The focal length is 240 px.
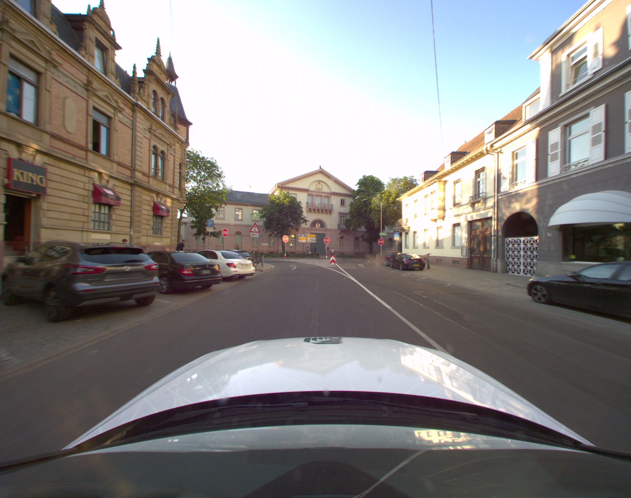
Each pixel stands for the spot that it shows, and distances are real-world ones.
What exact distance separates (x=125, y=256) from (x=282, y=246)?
40216 mm

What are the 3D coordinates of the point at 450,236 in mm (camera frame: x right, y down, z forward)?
(11360, -980, 20520)

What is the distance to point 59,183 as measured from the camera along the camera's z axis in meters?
10.6

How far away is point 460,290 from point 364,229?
4460 centimetres

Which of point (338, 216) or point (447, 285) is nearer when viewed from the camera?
point (447, 285)

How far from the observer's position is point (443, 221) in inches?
851

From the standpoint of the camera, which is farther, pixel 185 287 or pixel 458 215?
pixel 458 215

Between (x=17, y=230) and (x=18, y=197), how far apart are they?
1.41 metres

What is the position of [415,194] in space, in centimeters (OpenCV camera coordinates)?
(1129, -623, 2783)

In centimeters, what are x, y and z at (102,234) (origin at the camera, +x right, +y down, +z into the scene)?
(-1172, -73, 1275)

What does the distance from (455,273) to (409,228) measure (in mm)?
14849

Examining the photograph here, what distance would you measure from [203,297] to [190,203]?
67.2 feet

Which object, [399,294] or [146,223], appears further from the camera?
[146,223]

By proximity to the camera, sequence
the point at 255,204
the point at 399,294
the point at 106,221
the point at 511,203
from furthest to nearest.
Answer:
the point at 255,204 → the point at 511,203 → the point at 106,221 → the point at 399,294

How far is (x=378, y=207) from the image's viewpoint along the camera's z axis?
37.8 metres

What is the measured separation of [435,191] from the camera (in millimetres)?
22359

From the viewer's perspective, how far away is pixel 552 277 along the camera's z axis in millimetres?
6869

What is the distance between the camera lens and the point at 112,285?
500cm

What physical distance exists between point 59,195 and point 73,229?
1.56 meters

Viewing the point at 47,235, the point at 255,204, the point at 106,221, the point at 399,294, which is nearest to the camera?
the point at 399,294

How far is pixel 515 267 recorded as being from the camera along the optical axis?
46.4 ft

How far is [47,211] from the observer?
1013 centimetres

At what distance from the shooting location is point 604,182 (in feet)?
31.4
